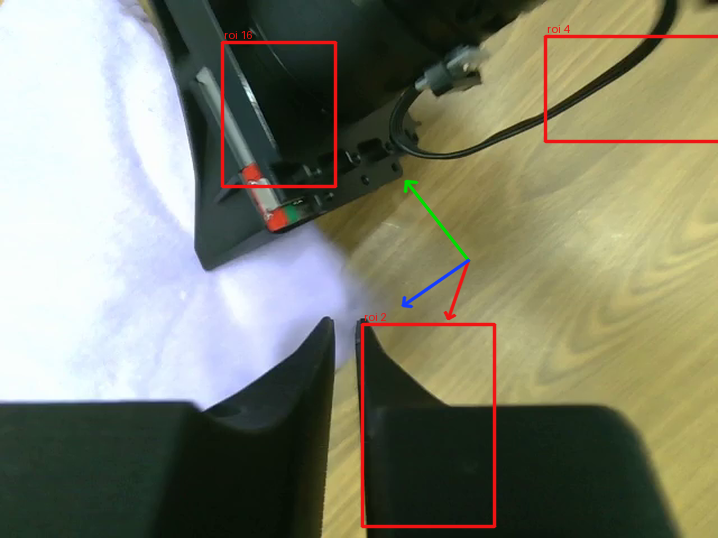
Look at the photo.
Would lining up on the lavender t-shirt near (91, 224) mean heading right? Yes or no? No.
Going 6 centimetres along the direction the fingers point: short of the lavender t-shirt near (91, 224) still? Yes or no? Yes.
